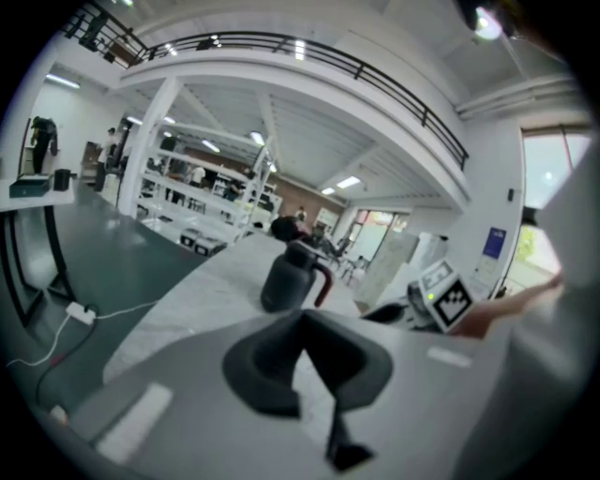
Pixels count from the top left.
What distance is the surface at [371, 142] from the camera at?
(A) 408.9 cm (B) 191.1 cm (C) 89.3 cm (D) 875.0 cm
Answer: B
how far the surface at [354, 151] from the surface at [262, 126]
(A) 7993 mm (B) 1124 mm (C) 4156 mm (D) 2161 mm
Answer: D
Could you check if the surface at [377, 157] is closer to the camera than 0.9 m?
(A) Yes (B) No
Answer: B
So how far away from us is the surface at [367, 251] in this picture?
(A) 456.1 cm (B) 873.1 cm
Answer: A
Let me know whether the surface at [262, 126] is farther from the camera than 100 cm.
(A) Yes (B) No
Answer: A
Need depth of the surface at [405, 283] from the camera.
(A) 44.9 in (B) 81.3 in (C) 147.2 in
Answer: B
